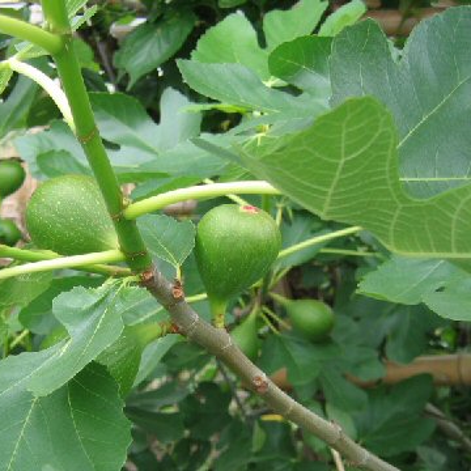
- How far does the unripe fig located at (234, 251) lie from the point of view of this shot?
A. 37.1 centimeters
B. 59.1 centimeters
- B
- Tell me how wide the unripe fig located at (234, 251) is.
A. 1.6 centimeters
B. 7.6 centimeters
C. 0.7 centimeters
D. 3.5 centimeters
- D
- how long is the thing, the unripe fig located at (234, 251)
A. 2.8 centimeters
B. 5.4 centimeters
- B
